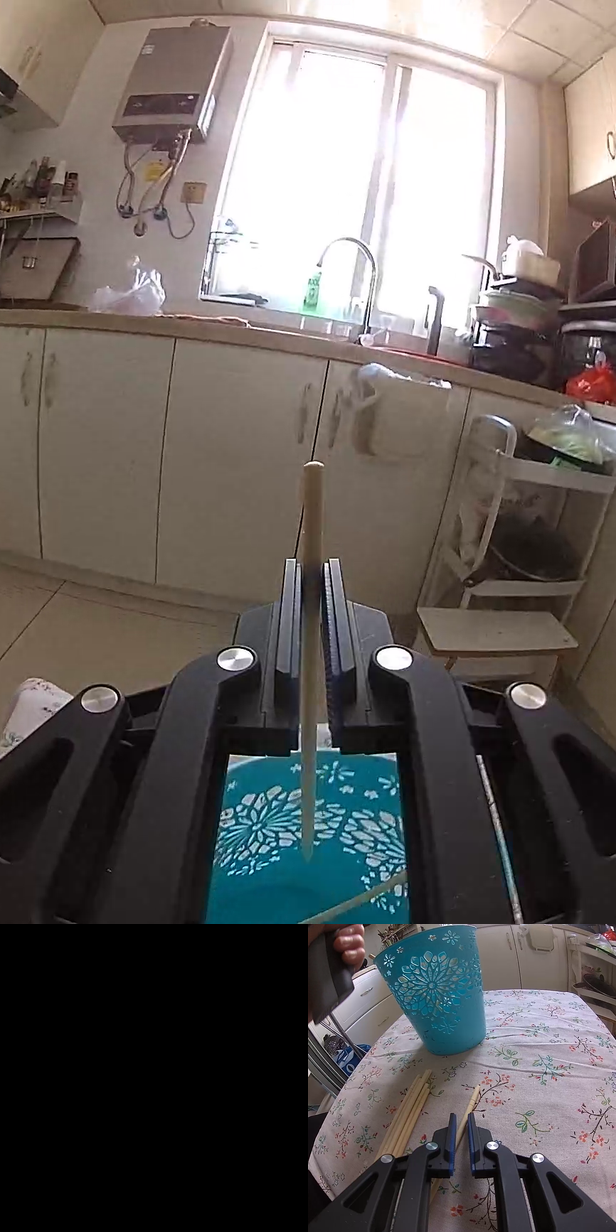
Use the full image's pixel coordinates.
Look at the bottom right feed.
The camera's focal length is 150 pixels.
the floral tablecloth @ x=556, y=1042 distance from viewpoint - 16 centimetres.
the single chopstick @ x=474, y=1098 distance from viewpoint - 14 centimetres.
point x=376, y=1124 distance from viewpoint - 15 centimetres.
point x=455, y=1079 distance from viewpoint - 17 centimetres.
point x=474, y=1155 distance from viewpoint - 7 centimetres.
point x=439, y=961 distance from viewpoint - 10 centimetres.
